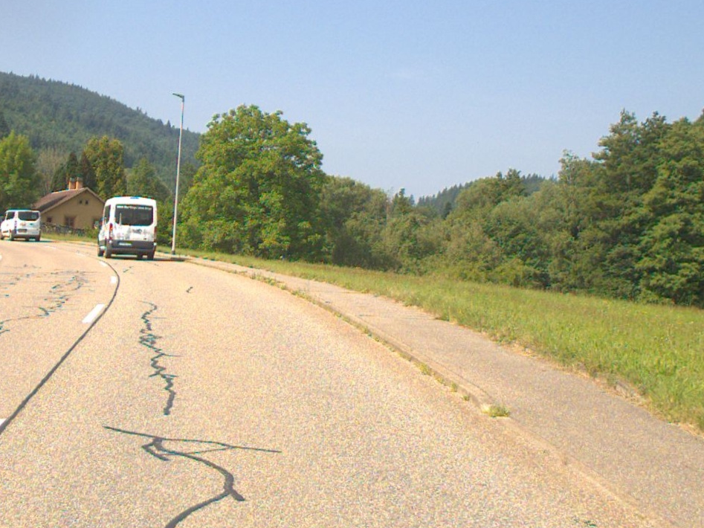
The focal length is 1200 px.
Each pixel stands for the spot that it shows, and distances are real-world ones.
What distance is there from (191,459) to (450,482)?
1.66 metres

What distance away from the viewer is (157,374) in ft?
37.5

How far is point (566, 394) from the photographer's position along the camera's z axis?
35.0 ft

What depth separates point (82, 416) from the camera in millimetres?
9081

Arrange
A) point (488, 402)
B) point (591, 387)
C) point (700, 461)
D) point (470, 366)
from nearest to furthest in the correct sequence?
point (700, 461), point (488, 402), point (591, 387), point (470, 366)

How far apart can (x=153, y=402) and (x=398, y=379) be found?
274cm

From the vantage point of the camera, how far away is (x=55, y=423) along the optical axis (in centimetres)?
860

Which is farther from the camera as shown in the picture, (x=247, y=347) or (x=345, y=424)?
(x=247, y=347)

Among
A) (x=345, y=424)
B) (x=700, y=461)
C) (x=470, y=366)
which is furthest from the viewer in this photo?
(x=470, y=366)

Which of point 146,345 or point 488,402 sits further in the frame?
point 146,345

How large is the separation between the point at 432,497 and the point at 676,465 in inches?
77.6

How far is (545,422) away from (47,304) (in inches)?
513

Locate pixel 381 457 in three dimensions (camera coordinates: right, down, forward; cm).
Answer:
(18, 117, 777)

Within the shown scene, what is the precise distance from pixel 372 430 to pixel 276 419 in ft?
2.54

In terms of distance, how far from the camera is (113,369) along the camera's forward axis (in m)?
11.6

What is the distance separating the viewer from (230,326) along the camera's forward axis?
16710mm

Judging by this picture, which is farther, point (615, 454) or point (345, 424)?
point (345, 424)

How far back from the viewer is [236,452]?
7728 mm

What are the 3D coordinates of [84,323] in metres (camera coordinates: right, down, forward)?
(-3.73, 0.81, 16.55)

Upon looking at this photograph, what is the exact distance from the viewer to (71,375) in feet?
36.4

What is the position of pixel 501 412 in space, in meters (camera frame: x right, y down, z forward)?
(1.15, 1.10, 9.63)

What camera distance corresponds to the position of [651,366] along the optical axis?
37.4 feet

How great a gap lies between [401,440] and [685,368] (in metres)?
4.19
